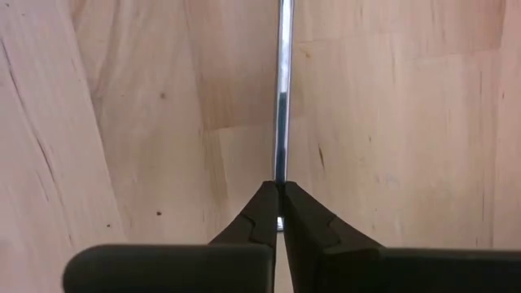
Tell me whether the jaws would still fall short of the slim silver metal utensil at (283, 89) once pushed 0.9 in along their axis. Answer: No
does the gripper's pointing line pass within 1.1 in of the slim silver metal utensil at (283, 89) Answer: No
